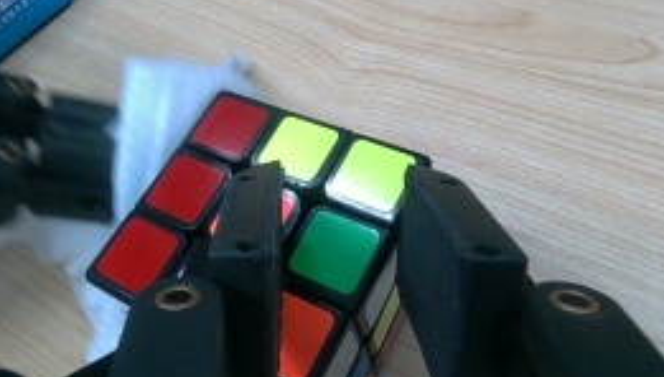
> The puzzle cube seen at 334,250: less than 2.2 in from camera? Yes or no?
No.
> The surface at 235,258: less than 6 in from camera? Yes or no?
Yes.
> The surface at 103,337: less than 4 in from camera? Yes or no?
No.
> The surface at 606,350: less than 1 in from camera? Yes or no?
No.
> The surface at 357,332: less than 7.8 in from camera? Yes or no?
Yes.
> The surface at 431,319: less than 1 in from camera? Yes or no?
No.
